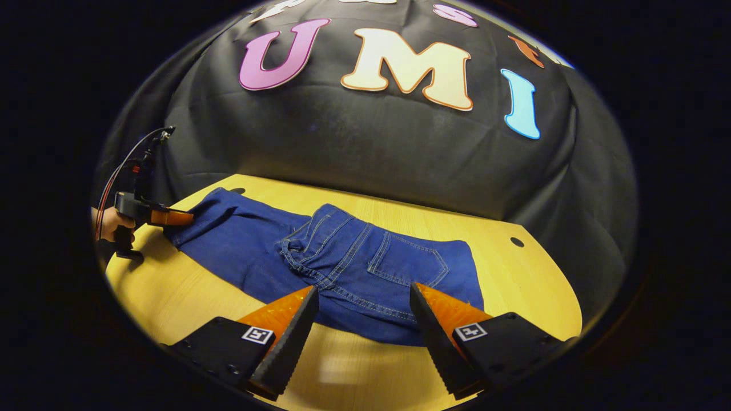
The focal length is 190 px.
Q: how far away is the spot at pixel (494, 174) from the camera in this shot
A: Approximately 486 millimetres
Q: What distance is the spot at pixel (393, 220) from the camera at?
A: Approximately 469 millimetres
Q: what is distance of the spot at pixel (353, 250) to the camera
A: Approximately 275 millimetres
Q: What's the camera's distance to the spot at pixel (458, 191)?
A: Approximately 535 millimetres
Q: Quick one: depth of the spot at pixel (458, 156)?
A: Approximately 471 millimetres
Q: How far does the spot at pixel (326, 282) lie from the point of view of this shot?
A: Approximately 230 millimetres
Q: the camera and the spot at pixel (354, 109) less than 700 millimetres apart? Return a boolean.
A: True
